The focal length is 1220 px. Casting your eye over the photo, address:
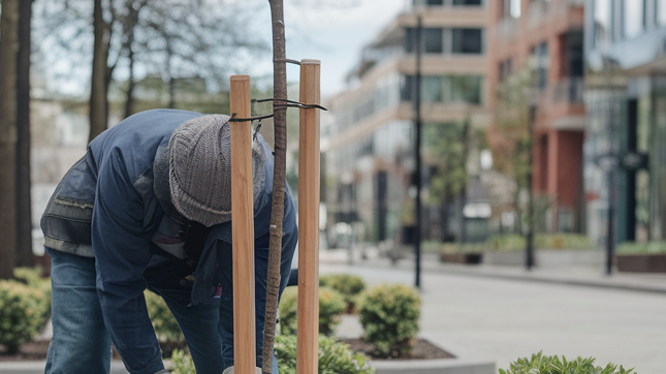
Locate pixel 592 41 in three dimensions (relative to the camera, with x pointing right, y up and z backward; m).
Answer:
(9.63, 5.39, -46.34)

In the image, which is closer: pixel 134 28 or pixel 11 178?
pixel 11 178

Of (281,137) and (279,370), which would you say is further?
(279,370)

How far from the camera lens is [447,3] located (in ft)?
264

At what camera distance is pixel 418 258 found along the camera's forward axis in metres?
24.9

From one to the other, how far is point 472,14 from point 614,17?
36.5 metres

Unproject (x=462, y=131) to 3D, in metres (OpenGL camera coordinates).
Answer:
(6.65, 2.85, -63.85)

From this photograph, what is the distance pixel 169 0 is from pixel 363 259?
34561mm

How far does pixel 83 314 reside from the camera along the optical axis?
4171 millimetres

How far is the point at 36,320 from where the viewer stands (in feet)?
34.9

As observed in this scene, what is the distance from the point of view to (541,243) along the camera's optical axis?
4390 centimetres

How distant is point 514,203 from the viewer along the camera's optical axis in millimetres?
46790

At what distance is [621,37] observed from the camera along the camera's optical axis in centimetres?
4325

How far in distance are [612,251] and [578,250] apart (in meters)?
8.07

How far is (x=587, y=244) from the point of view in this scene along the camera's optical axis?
1745 inches

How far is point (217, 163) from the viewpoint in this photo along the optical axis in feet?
11.9

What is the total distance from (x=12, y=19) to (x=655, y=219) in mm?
31074

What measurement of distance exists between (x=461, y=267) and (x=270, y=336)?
40977 millimetres

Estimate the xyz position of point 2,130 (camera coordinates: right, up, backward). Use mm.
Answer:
(-4526, 774, -16574)

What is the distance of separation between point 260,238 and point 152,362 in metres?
0.55

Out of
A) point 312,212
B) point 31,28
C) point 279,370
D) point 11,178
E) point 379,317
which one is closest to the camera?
point 312,212

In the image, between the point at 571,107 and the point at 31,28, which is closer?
the point at 31,28

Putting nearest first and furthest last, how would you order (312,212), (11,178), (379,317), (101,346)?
1. (312,212)
2. (101,346)
3. (379,317)
4. (11,178)
